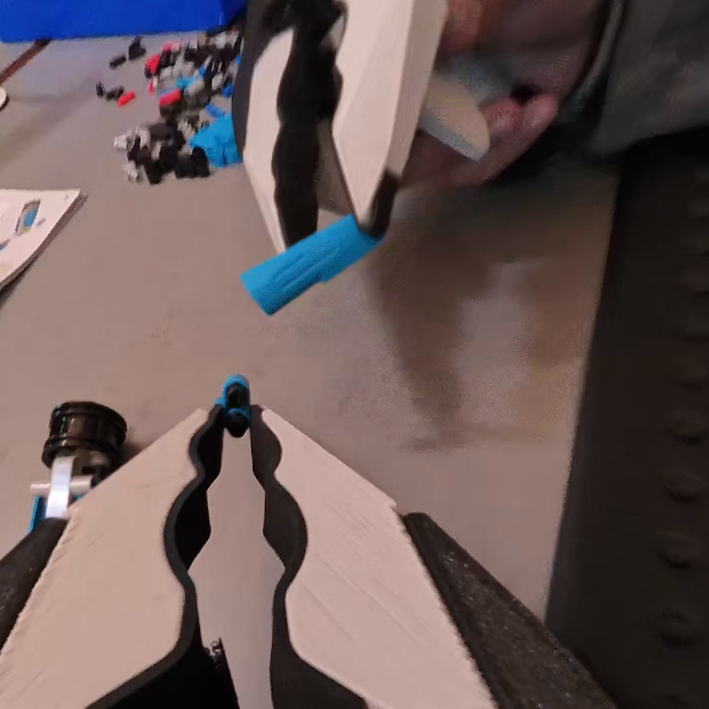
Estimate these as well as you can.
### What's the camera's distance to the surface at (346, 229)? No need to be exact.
The depth is 15 cm.

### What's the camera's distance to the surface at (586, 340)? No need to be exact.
The depth is 24 cm.

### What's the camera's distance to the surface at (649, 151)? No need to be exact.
The depth is 30 cm.

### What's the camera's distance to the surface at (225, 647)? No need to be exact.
The depth is 16 cm.

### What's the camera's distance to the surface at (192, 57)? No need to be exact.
The depth is 46 cm.

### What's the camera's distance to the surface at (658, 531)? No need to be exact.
The depth is 17 cm.

